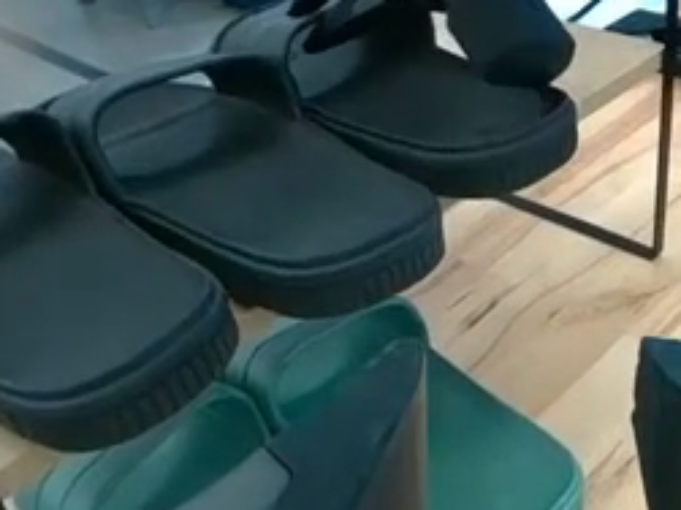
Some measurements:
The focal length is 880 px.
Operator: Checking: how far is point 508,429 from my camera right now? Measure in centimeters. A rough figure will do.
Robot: 43cm.
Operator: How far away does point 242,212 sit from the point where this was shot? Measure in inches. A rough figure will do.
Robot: 13in.
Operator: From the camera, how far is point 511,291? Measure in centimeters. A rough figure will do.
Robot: 56cm.
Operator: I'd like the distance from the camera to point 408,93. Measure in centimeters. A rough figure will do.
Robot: 40cm.
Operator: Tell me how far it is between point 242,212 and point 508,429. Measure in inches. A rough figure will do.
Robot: 7in.
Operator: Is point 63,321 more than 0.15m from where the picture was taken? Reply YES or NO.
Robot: YES.
